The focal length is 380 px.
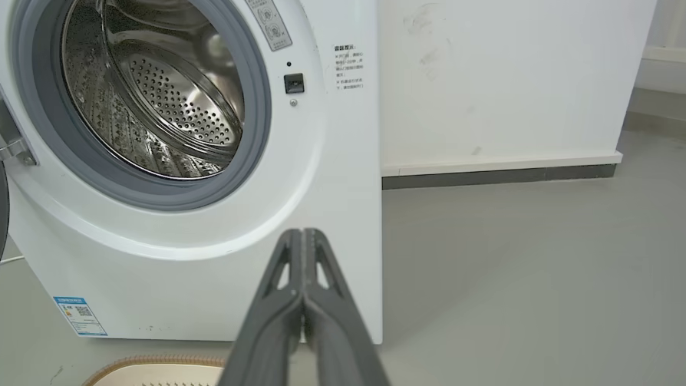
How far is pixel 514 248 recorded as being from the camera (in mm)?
910

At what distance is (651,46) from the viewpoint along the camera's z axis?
1421mm

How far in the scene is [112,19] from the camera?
29.28 inches

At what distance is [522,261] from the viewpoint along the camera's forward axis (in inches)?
34.15

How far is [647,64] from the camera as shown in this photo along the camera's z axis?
1.47 meters

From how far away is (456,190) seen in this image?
1142 mm

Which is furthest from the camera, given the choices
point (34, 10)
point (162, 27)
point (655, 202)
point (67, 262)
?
point (655, 202)

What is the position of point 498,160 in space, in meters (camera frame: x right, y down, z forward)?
(0.424, -0.089, 1.119)

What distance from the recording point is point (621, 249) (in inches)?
34.48

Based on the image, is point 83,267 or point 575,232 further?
point 575,232

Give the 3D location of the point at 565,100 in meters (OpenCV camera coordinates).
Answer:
(0.558, -0.231, 1.042)

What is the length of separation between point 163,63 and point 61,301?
0.53m

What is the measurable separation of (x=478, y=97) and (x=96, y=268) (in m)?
0.96

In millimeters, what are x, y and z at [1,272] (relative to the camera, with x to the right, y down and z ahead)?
(-967, 223, 937)

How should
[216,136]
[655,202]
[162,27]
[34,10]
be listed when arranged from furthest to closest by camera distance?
[655,202] > [216,136] > [162,27] > [34,10]

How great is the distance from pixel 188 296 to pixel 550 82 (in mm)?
981

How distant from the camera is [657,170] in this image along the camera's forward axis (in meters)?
1.14

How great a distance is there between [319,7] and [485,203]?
0.82 metres

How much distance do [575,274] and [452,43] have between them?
23.19 inches

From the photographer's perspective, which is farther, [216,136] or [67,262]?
[216,136]

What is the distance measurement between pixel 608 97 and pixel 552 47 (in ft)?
0.68

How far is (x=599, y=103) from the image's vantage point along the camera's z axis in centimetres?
104.3

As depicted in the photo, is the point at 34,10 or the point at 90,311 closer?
the point at 34,10
